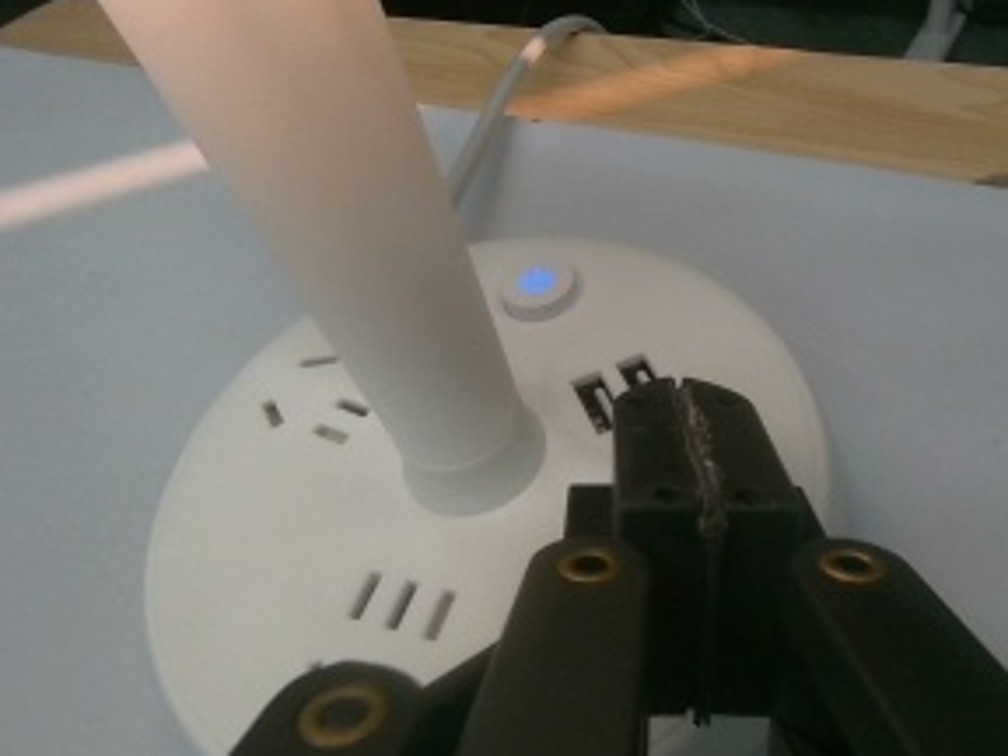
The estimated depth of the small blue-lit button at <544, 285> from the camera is 151 mm.
